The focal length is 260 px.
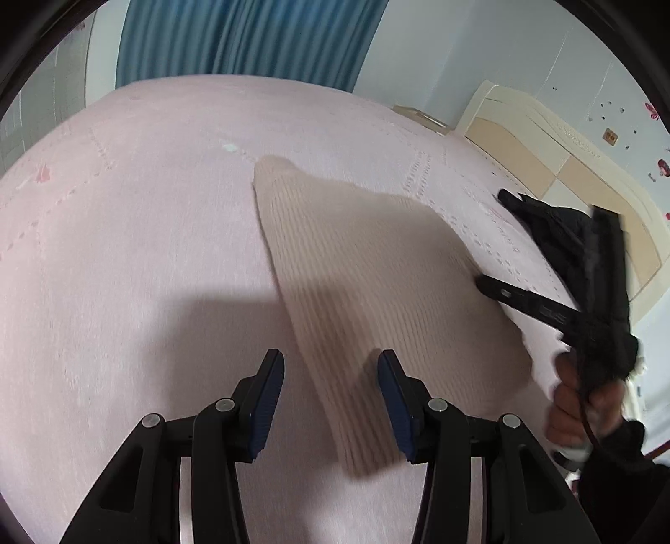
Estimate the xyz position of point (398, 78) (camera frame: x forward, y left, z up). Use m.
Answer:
(1.625, -0.575, 1.819)

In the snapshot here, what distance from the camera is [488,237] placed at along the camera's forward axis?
43.5cm

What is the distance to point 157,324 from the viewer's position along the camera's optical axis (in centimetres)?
16.2

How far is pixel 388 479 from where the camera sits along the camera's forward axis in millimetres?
137

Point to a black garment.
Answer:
(553, 226)

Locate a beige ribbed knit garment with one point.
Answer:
(369, 276)

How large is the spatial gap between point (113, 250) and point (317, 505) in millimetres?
275

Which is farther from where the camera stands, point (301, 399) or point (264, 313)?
point (264, 313)

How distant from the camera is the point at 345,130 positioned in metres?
0.584

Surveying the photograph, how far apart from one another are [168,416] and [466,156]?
52.69 inches

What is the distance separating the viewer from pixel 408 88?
1708mm

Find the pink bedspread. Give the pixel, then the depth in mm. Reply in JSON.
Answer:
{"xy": [126, 251], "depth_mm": 189}

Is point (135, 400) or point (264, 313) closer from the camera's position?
point (135, 400)

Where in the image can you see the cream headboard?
(545, 168)

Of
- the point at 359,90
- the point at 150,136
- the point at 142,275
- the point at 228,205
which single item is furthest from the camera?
the point at 359,90

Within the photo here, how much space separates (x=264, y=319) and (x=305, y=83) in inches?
58.73

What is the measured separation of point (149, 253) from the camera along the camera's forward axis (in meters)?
0.196

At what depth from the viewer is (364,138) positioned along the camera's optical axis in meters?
0.582

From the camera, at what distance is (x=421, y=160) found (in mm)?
617

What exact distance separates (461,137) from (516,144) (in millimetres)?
443

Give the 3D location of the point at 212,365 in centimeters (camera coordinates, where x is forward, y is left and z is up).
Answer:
(15.7, 8.0, -5.2)
